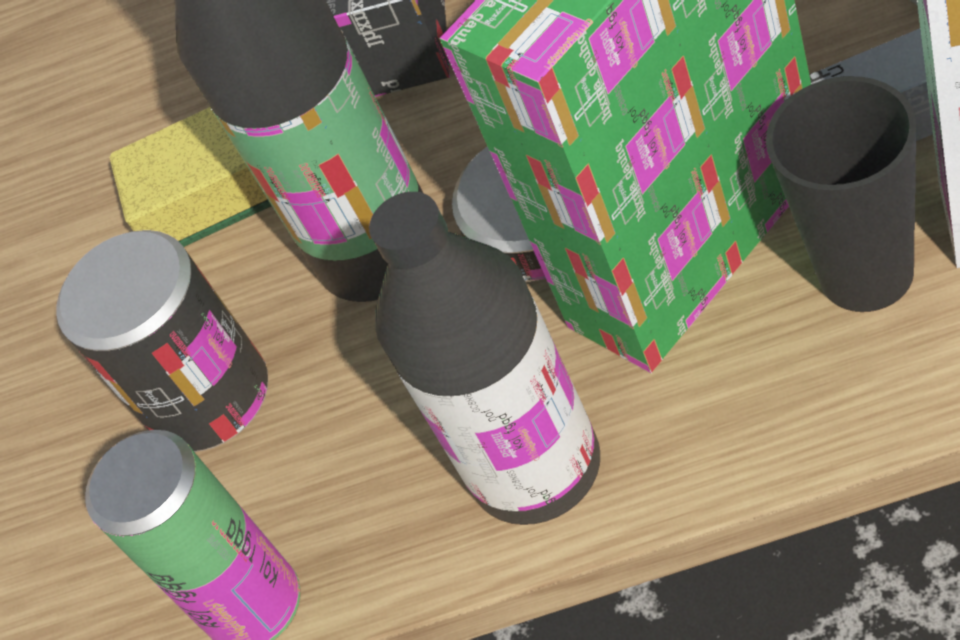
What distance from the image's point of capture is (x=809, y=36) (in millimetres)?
950

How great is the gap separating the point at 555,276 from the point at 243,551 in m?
0.20

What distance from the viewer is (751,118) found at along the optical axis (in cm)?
81.7

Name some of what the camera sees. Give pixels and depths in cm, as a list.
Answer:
- can (192, 538): 74.2 cm
- sponge (186, 180): 97.4 cm

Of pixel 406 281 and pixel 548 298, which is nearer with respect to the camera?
pixel 406 281

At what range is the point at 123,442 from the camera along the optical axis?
2.464ft

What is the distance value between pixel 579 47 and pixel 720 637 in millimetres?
907

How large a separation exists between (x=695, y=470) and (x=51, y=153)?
0.50m

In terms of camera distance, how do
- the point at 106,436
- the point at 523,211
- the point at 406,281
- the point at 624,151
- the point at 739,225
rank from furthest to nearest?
the point at 106,436 → the point at 739,225 → the point at 523,211 → the point at 624,151 → the point at 406,281

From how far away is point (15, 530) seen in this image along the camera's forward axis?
3.001 feet

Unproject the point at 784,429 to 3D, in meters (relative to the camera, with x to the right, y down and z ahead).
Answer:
(0.148, 0.053, 0.811)

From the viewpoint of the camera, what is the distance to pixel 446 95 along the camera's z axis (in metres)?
1.01

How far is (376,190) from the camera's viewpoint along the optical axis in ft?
2.87

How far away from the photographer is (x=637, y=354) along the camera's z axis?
843mm

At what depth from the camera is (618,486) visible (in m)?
0.82

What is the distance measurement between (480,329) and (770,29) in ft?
0.71

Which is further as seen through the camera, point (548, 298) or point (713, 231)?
point (548, 298)

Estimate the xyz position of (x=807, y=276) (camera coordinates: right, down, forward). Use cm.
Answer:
(16.8, -2.2, 85.7)
